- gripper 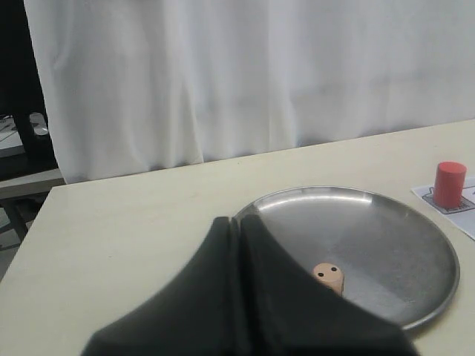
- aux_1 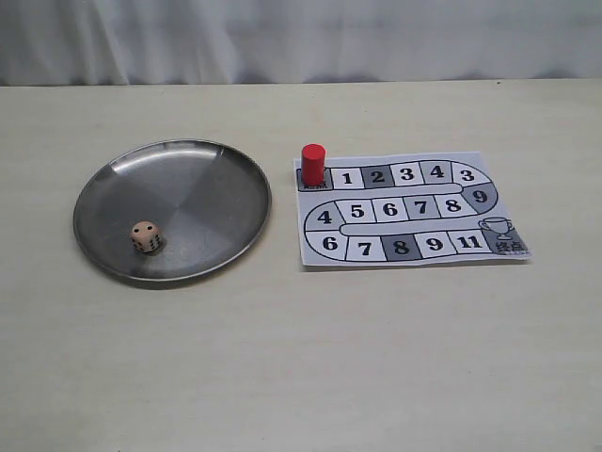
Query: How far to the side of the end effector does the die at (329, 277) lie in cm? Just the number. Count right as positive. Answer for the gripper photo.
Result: 8.9
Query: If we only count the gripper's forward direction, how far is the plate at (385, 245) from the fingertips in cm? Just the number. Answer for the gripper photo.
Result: 26.5
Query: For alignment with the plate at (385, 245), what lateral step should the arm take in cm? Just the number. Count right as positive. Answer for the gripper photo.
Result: 17.2
